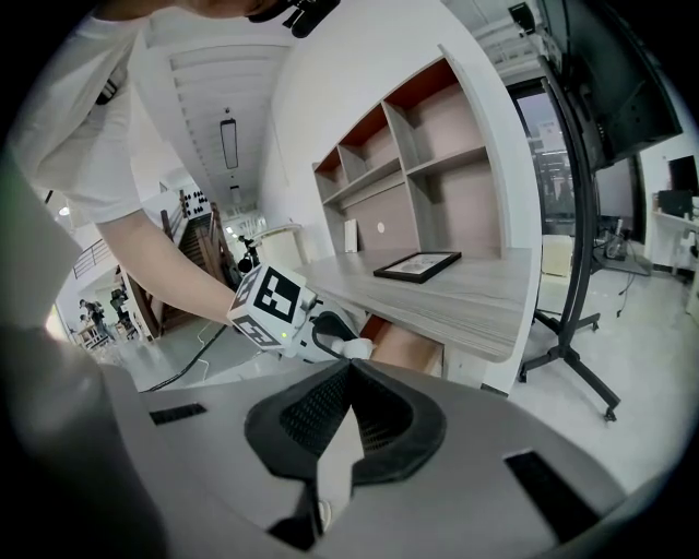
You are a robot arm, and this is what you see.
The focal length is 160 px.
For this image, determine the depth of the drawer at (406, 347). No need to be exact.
330 mm

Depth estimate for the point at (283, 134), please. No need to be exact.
1371 mm

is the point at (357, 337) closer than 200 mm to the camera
no

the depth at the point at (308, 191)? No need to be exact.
1358 mm

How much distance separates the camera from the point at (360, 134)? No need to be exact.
588 mm

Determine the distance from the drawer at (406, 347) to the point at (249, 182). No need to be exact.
4853 mm

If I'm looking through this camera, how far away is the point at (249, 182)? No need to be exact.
3427 mm

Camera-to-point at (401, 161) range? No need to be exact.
438 mm

